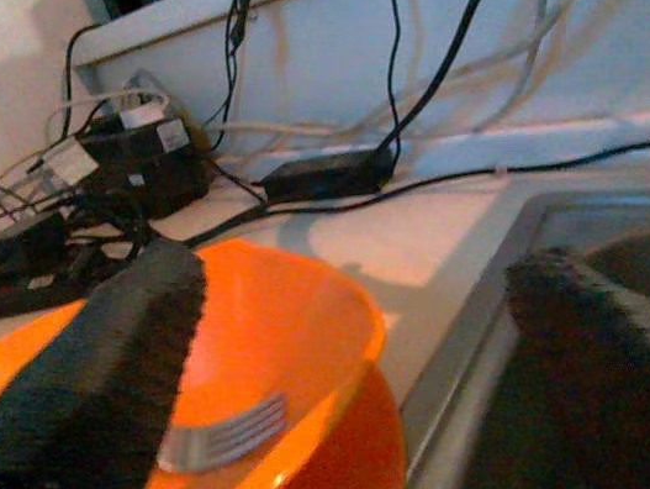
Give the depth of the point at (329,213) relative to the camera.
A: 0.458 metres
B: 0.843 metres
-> A
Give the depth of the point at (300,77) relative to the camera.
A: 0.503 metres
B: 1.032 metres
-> A
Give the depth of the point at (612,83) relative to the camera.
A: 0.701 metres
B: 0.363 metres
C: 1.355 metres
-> B
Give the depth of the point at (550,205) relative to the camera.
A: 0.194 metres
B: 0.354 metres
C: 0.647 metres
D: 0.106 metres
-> B
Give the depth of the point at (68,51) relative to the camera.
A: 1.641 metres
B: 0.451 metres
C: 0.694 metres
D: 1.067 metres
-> C
